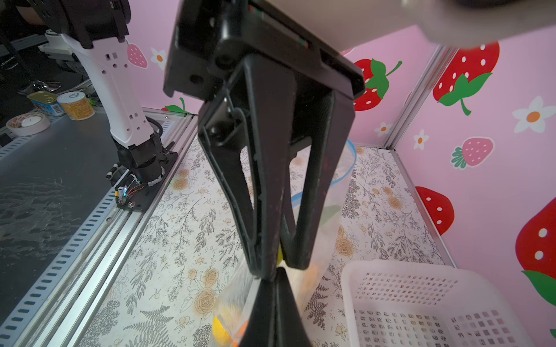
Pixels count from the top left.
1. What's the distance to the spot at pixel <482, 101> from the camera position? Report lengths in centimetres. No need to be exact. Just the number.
46
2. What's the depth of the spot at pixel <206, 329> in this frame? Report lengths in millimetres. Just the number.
339
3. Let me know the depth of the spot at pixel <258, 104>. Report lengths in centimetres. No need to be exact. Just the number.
7
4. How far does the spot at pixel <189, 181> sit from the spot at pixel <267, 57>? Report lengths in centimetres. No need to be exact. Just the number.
54
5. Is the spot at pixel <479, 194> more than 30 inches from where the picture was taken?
no
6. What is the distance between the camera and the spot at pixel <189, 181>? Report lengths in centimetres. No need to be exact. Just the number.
55
